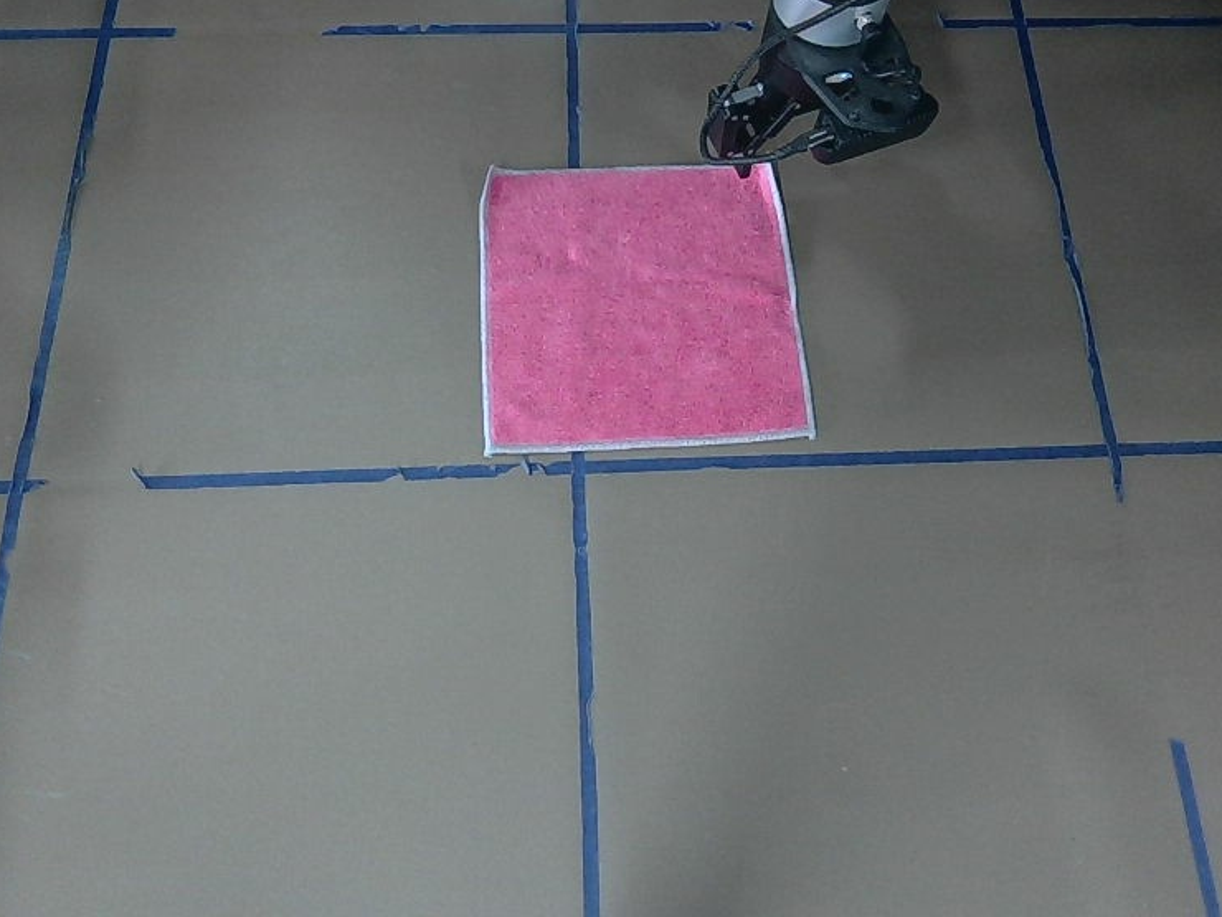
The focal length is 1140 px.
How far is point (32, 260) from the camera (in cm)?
88.3
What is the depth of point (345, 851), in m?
0.72
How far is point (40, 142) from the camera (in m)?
0.93
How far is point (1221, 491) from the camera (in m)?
0.85
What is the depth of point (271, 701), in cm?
76.0
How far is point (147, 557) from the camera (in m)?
0.79
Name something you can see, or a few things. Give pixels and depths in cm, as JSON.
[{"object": "pink towel white edge", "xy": [625, 308], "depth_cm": 88.6}]
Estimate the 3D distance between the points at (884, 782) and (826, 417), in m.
0.26
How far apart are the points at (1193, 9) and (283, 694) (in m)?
0.95
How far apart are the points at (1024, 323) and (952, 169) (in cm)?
15.0
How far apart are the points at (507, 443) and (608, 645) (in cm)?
16.3
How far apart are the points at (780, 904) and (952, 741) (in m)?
0.16
